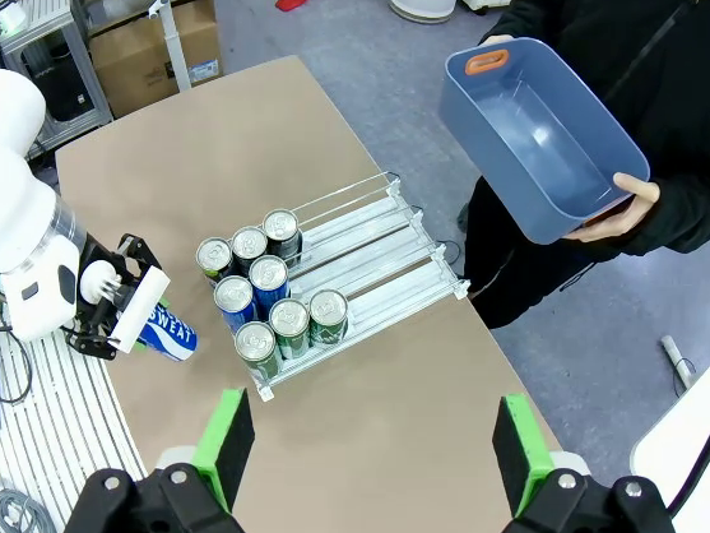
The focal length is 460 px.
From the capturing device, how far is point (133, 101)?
191.4cm

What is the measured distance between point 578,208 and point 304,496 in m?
0.572

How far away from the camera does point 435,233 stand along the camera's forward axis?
6.115 feet

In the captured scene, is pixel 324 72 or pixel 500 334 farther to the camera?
pixel 324 72

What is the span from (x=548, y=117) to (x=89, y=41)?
2024 millimetres

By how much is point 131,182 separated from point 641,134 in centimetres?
89.8

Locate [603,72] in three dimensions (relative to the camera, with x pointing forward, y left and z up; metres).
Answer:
(0.596, -0.384, 0.305)

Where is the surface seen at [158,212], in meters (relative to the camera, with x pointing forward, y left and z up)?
(0.791, 0.361, 0.101)

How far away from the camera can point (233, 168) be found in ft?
2.766

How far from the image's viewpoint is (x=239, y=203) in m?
0.811

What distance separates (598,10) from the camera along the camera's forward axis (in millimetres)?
553

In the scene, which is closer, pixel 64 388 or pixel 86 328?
pixel 86 328

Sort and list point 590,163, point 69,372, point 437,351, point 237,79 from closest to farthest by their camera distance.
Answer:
point 590,163 < point 437,351 < point 69,372 < point 237,79

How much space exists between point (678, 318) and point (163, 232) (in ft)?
7.179

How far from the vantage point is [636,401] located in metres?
1.638

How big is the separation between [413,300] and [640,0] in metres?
0.602

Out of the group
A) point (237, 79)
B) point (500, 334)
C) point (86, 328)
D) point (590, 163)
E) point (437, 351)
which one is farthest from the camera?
point (500, 334)

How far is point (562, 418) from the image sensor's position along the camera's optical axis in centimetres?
158.8

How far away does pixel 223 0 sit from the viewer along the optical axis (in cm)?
241.7

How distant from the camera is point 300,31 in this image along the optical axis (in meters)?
2.295

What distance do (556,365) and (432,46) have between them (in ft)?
5.833

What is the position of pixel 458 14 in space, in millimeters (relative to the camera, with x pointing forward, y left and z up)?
(2486, -626, 1552)
